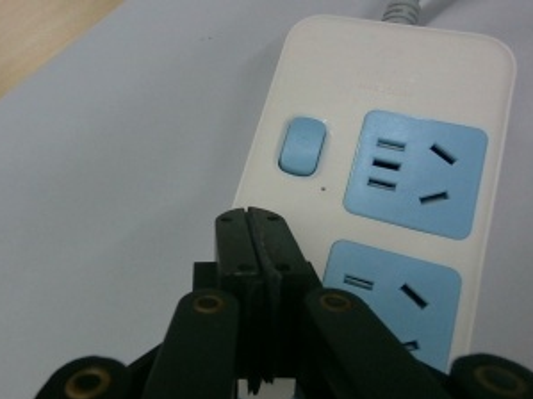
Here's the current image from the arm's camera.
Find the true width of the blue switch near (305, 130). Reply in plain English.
From the image, the width of the blue switch near (305, 130) is estimated at 11 millimeters.

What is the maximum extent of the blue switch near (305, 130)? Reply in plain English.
Based on the photo, the length of the blue switch near (305, 130) is estimated at 19 millimeters.

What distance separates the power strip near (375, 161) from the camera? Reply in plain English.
Along the camera's viewing axis, the power strip near (375, 161) is 115 millimeters out.

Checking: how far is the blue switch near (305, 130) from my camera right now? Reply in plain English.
Measured from the camera, the blue switch near (305, 130) is 120 millimeters away.

